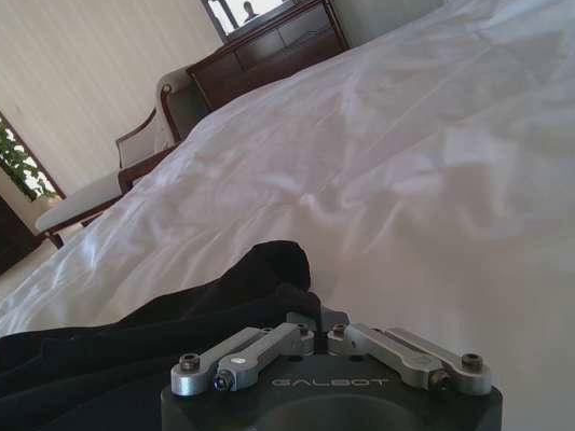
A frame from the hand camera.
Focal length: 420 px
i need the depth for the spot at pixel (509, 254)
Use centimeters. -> 25.0cm
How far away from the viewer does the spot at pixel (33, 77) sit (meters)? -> 3.919m
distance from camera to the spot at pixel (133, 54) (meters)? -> 3.690m
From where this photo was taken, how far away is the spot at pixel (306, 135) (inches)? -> 27.7in
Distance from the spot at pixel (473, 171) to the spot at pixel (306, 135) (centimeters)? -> 39.0cm
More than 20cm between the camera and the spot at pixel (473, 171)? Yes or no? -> Yes
